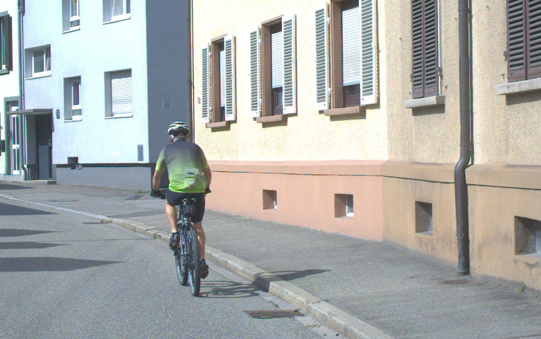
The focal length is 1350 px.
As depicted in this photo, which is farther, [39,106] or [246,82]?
[39,106]

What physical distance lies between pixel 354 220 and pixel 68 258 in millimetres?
3902

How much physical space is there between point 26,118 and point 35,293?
34.2m

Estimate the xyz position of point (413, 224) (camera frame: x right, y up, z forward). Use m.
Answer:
(1.69, -0.65, 16.02)

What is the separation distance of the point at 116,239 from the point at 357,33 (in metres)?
5.22

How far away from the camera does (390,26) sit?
56.9ft

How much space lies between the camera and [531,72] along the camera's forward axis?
11759mm

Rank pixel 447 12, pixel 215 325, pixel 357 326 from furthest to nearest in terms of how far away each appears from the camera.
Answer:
pixel 447 12, pixel 215 325, pixel 357 326

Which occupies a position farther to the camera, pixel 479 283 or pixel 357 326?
pixel 479 283

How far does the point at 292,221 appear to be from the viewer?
2132 cm

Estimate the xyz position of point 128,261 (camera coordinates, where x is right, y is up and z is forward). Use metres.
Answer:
(-1.85, -1.19, 17.49)

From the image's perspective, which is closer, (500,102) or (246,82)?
(500,102)

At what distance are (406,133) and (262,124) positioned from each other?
6.78 metres

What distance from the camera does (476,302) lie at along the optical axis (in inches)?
451

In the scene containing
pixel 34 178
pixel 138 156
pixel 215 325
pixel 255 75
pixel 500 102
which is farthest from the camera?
pixel 34 178

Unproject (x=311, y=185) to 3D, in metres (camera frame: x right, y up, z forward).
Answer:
(0.62, -0.25, 20.47)

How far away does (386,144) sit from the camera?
1757 cm

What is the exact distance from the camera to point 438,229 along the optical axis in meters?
15.4

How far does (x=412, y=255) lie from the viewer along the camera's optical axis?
15.5 m

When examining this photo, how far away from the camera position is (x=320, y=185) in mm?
20010

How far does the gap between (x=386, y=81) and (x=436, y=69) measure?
7.51 ft

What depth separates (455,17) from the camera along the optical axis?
14.4 m

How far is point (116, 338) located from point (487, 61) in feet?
15.9
